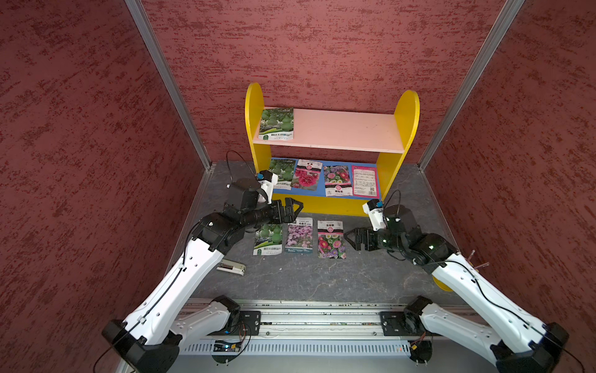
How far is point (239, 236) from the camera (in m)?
0.496
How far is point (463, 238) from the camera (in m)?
0.953
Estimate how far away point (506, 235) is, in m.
0.753
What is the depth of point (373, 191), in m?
0.936
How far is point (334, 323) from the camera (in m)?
0.768
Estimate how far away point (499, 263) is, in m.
0.781
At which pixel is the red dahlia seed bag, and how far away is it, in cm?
(306, 176), 98.5 cm
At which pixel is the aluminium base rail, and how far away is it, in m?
(254, 318), 0.757 m
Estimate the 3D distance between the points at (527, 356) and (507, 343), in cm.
4.2
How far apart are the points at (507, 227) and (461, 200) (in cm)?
24.0
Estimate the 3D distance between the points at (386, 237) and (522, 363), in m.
0.320
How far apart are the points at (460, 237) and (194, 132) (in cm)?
130.6
